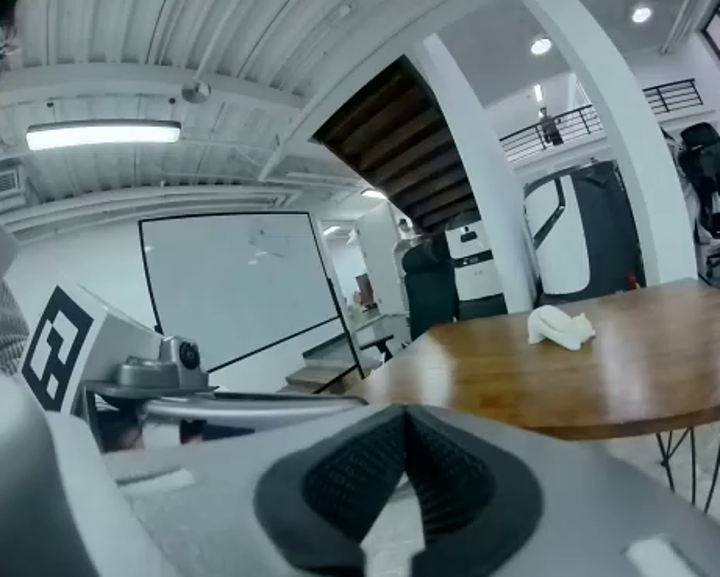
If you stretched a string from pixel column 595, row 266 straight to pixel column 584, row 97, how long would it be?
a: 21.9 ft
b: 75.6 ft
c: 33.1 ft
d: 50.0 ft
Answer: a
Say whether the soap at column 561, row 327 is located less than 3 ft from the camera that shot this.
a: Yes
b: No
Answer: a
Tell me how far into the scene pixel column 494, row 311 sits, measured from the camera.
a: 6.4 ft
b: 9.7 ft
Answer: a
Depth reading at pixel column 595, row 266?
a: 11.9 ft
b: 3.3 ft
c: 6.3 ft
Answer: b
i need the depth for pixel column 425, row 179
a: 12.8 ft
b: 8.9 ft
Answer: b
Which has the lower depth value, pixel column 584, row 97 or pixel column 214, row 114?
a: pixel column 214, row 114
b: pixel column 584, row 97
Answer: a
